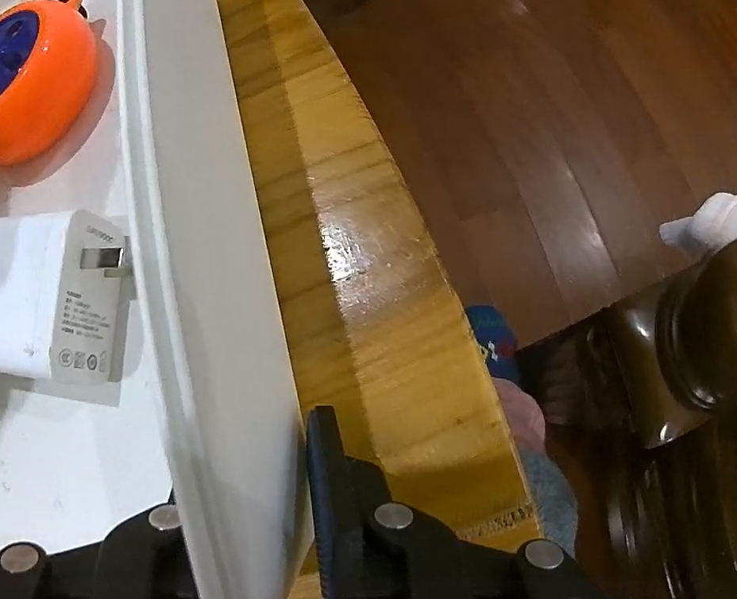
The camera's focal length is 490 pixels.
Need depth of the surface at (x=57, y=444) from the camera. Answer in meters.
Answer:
0.141 m
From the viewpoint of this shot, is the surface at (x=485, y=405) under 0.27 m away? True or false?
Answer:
true
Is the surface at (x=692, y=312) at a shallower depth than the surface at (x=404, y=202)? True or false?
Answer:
false
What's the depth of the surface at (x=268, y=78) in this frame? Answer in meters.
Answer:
0.161 m
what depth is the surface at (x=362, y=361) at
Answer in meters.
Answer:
0.141 m
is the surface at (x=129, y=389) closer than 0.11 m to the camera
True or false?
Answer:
false
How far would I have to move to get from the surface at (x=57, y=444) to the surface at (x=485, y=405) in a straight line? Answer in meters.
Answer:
0.142 m
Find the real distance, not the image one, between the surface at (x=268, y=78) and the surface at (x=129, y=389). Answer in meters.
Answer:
0.119 m
